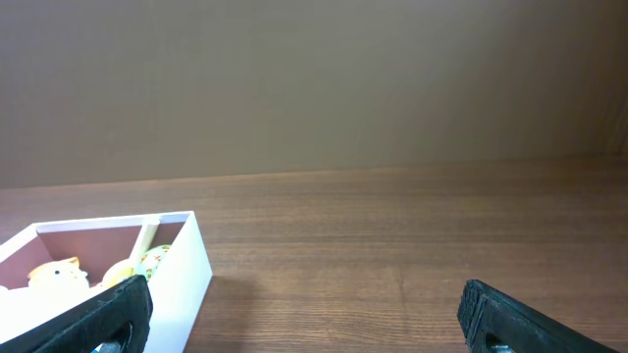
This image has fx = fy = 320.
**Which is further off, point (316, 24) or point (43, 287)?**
Point (316, 24)

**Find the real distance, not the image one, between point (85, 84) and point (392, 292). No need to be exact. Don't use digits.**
Sixty-four centimetres

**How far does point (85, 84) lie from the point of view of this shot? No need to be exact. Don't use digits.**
Fifty-nine centimetres

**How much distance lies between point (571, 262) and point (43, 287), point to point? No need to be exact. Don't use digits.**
Fifty-six centimetres

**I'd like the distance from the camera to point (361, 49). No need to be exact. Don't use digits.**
Fifty-three centimetres

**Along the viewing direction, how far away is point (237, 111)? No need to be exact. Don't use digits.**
Sixty centimetres

